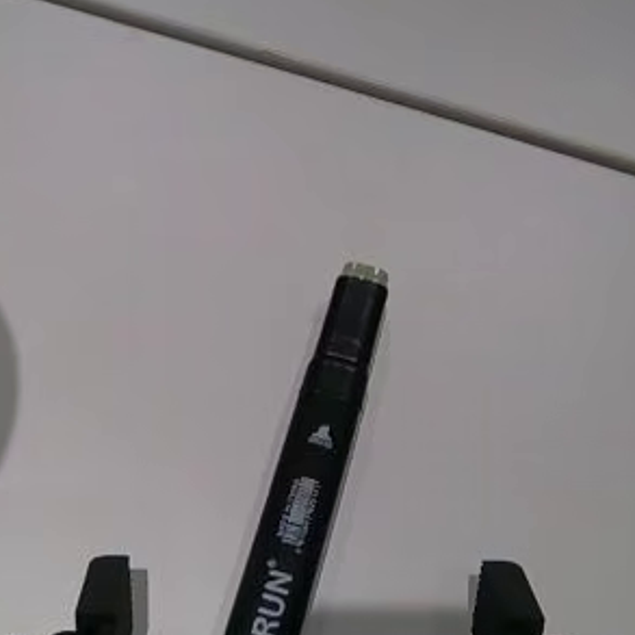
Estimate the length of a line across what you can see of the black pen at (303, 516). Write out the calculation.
Physical size ≈ 1.5 cm
Opposite edges: (266, 505), (330, 525)
Size in the image = √((330 − 266)² + (525 − 505)²) = 67 px
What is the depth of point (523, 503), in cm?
20.6
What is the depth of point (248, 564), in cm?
18.6
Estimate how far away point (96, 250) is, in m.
0.233
